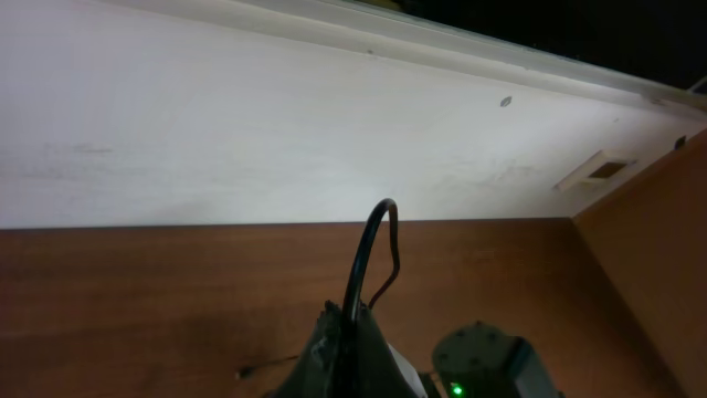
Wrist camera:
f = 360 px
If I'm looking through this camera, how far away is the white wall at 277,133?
471 mm
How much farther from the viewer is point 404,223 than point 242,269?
189 mm
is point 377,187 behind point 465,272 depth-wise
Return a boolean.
false
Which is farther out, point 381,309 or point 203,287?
point 381,309
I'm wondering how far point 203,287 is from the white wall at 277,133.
265 mm
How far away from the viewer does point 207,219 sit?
593 mm
